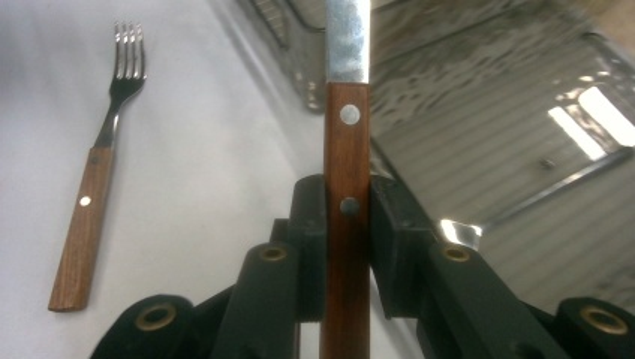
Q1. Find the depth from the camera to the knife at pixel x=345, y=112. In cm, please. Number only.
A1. 9.0

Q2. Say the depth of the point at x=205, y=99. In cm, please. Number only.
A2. 23.9

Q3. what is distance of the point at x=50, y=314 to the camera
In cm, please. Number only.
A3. 18.0

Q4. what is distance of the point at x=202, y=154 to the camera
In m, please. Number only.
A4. 0.221

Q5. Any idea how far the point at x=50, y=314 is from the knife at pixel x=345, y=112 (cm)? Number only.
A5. 20.3

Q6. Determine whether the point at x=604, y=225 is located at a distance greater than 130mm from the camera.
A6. Yes

